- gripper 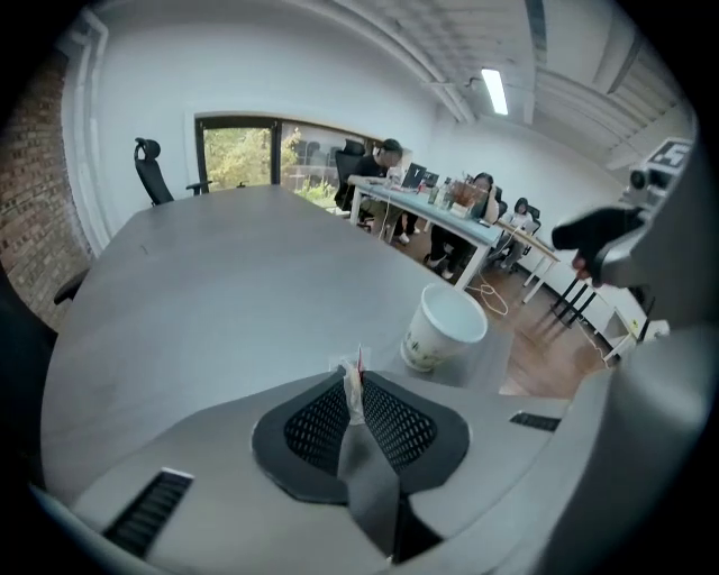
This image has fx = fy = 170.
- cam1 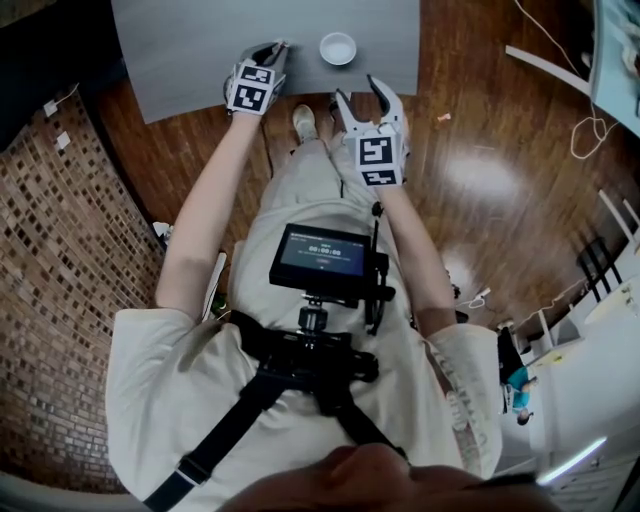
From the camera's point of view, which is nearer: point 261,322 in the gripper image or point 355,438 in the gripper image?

point 355,438 in the gripper image

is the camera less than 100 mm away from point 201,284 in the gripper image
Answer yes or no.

no

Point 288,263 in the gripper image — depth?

344 mm

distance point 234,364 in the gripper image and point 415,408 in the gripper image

223 mm

